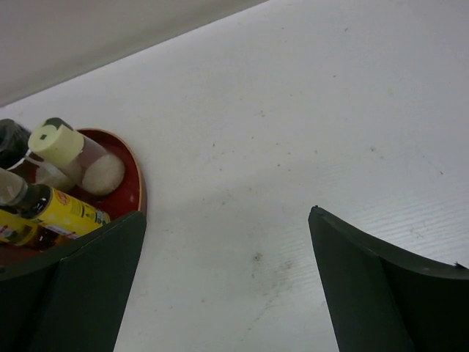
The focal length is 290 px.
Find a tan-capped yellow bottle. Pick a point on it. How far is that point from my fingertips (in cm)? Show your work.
Where the fingertips would meet: at (226, 216), depth ≈ 14.9 cm
Tan-capped yellow bottle: at (62, 214), depth ≈ 29.0 cm
Forward = object depth - fingertip depth = 29.0 - 14.9 = 14.1 cm
Right of the fingertips ≈ -17.1 cm
Down from the fingertips ≈ 1.7 cm
Straight-line distance = √(forward² + right² + down²) = √(14.1² + (-17.1)² + 1.7²) = 22.2 cm
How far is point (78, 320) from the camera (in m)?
0.088
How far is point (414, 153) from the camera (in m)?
0.299
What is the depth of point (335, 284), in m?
0.110
